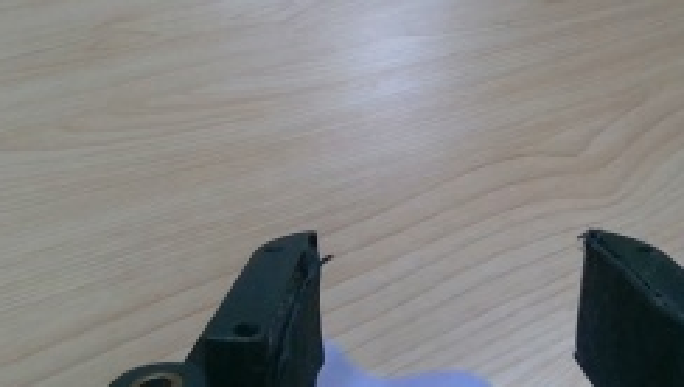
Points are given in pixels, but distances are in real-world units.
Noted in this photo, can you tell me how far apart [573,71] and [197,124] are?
0.184 meters

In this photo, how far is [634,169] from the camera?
25.7 centimetres

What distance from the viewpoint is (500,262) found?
0.726 feet

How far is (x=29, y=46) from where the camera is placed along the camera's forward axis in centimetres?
30.3

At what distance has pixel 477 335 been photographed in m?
0.200

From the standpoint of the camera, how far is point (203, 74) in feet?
0.962

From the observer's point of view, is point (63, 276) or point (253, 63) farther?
point (253, 63)

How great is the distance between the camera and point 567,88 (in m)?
0.294

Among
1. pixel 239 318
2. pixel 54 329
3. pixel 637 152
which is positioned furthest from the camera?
pixel 637 152

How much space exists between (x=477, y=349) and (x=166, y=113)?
166 mm

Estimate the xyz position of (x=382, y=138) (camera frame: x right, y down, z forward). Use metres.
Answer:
(0.018, -0.023, 0.266)

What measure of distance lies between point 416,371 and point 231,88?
0.523 feet

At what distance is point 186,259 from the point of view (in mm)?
221

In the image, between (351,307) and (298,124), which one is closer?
(351,307)

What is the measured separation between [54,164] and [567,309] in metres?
0.204

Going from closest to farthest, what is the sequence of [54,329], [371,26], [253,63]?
[54,329], [253,63], [371,26]

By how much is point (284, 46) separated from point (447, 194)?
121 mm

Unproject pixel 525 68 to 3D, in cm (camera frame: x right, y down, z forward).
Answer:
(9.2, -6.2, 30.4)

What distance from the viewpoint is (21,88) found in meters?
0.282

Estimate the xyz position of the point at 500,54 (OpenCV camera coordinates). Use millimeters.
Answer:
(81, -70, 312)

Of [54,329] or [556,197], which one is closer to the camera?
[54,329]

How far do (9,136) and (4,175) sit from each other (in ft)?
0.075

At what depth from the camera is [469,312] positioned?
0.207 m
